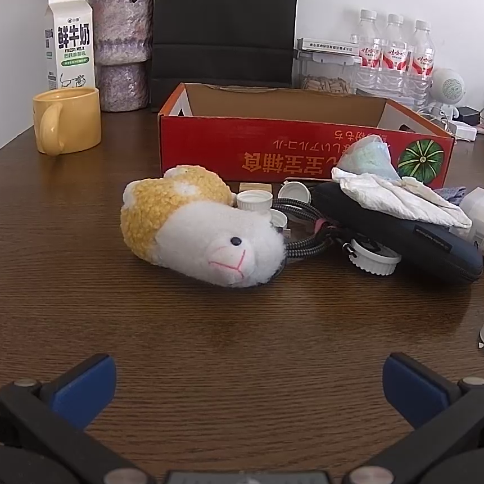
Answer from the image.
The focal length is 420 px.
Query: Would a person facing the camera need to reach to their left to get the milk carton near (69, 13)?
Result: no
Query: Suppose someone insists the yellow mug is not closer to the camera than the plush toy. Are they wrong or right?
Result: right
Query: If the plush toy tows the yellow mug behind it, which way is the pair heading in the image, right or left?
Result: right
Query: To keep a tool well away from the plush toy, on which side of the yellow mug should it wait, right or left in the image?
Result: left
